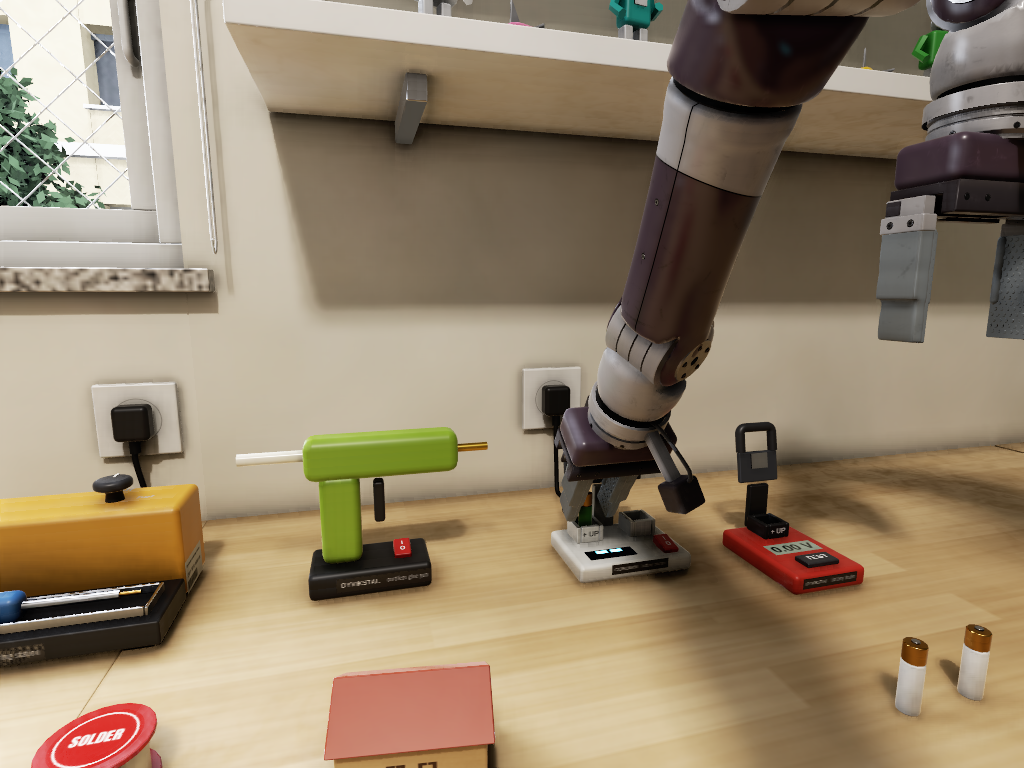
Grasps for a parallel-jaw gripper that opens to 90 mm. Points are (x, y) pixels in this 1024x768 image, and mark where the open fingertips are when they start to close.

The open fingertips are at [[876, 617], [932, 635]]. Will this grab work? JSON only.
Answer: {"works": false, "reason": "misses"}

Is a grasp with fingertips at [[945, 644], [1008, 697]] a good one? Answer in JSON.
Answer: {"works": true}

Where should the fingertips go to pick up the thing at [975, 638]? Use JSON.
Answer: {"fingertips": [[940, 658], [1008, 681]]}

